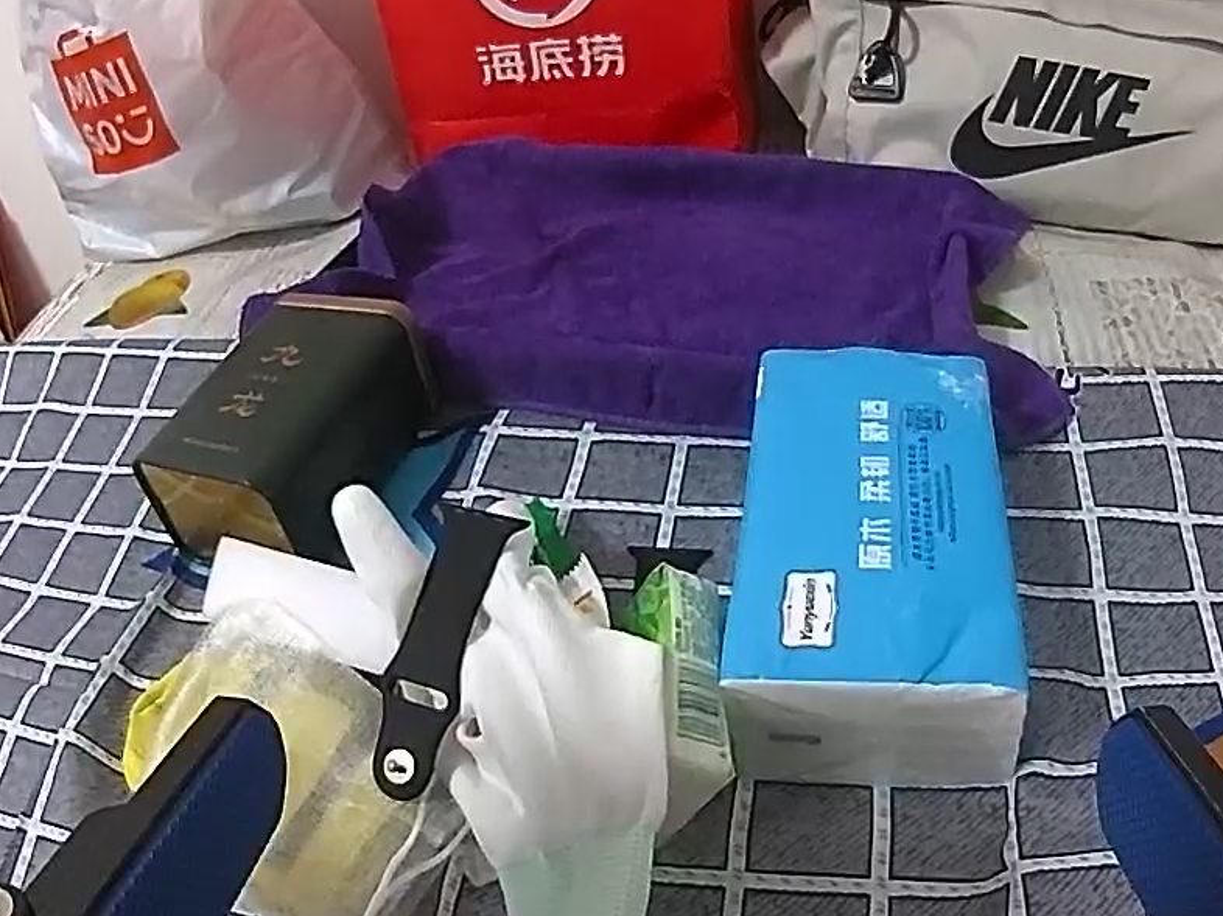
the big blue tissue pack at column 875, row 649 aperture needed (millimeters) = 84
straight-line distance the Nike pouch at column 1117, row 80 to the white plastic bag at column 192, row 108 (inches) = 21.8
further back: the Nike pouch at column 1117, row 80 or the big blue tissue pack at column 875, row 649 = Nike pouch
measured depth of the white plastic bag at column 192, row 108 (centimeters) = 50.8
